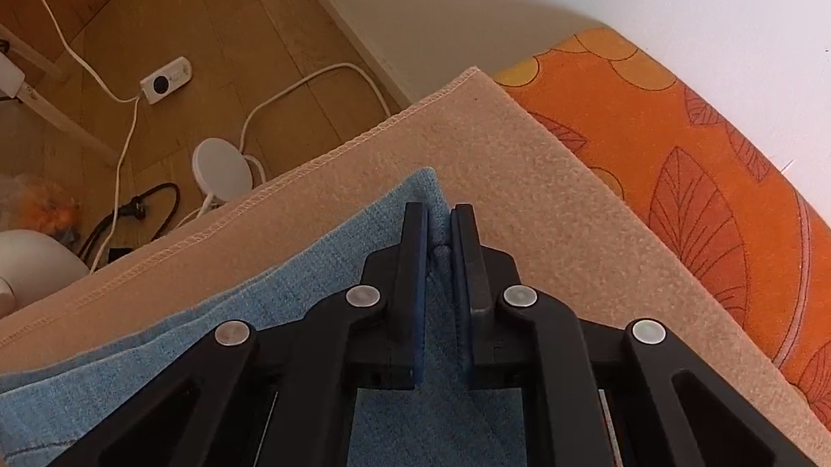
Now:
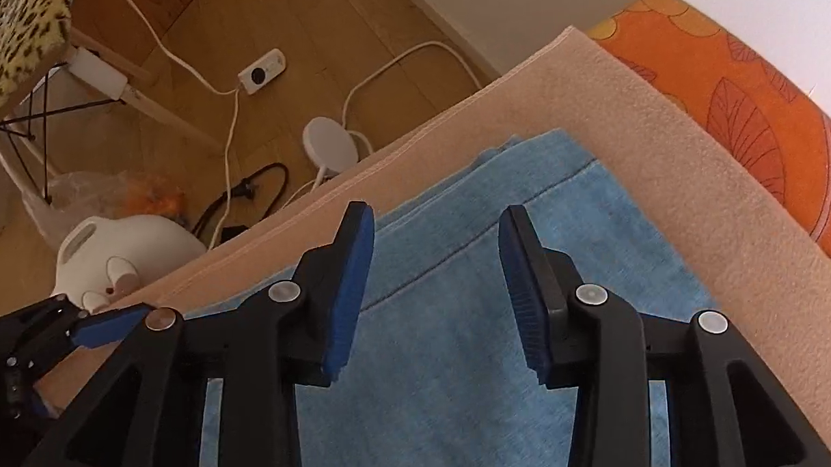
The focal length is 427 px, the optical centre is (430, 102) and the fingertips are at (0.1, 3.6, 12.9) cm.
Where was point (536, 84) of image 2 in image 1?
[414, 143]
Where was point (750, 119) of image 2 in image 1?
[709, 206]
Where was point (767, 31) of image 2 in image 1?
[738, 90]
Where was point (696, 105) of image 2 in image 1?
[636, 186]
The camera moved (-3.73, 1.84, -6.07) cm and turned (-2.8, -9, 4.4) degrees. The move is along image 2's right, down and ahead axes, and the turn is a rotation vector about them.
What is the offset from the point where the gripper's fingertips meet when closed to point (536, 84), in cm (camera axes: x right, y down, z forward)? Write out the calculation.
Match in image 1: (414, 143)
Lens distortion: small
Corrected for the turn = (414, 143) rotated by (2.8, 9, -4.4) degrees = (484, 121)
Parallax in x = 484 - 536 = -52 px
Pixels from centre = 484 - 430 = 54 px
Depth = (focal length * move right - pixels from centre * move ahead) / parallax = (427 * (-3.73) - 54 * (-6.07)) / (-52) = (-1592.71 - (-327.78)) / (-52) = -1264.93 / (-52) = 24.3 cm
Right of the camera = (x - centre x) * depth / focal length = (536 - 430) * 24.3 / 427 = 6.0 cm
Down from the camera = (y - centre y) * depth / focal length = (84 - 102) * 24.3 / 427 = -1.0 cm
Offset = (right, down, depth) - fingertips = (6.0, -1.0, 24.3) - (0.1, 3.6, 12.9) = (5.9, -4.6, 11.4) cm
Between the fingers? no
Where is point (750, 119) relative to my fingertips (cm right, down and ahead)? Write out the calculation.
Match in image 1: (709, 206)
Lens distortion: too large to triangulate
Depth: about 19.7 cm
Right of the camera: about 18.7 cm
Down from the camera: about 0.9 cm
Offset = (right, down, depth) - fingertips = (18.7, 0.9, 19.7) - (0.1, 3.6, 12.9) = (18.6, -2.7, 6.8) cm
Between the fingers? no
